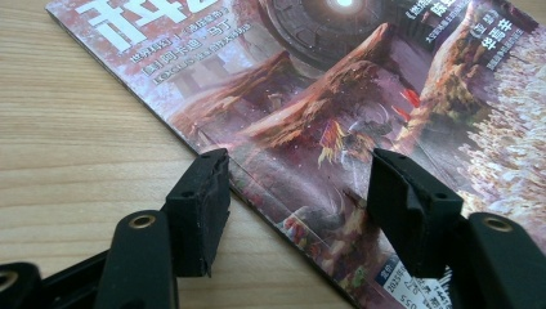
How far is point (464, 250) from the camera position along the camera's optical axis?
0.202ft

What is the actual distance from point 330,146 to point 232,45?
6.9cm

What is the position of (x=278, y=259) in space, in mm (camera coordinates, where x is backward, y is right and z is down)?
(-97, 2, 36)

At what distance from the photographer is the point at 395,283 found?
85 mm

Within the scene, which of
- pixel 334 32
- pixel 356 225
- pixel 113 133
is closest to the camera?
pixel 356 225

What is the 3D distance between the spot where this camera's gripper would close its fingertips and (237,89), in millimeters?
43

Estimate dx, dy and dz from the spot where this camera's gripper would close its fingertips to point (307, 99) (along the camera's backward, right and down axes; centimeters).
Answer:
(-0.5, 0.5, -3.1)

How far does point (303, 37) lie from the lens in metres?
0.142

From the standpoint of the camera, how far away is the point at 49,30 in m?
0.138

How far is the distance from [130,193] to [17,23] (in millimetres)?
113

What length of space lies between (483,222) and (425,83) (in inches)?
3.78

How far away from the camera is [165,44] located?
0.133m

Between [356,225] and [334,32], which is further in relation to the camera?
[334,32]

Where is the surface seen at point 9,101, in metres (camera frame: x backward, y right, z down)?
(-0.117, -0.111, -0.023)

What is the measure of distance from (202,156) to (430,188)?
0.212 feet

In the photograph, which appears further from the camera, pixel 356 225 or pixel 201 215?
pixel 356 225

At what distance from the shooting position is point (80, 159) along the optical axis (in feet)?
0.353

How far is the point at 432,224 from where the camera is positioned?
2.58 inches

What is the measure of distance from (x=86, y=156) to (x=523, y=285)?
5.20 inches

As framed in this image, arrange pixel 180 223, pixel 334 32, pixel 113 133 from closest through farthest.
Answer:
1. pixel 180 223
2. pixel 113 133
3. pixel 334 32

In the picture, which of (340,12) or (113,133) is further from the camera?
(340,12)

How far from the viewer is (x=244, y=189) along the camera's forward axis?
3.69 inches

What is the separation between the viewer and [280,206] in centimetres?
9.3

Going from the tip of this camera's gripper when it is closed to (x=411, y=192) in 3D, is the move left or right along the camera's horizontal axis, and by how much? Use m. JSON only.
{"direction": "right", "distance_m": 0.026}

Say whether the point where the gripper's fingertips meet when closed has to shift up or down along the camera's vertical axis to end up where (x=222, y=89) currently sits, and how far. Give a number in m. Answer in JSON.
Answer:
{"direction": "up", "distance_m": 0.034}

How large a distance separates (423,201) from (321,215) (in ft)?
0.109

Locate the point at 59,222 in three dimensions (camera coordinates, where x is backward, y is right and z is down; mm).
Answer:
(-96, -74, 23)
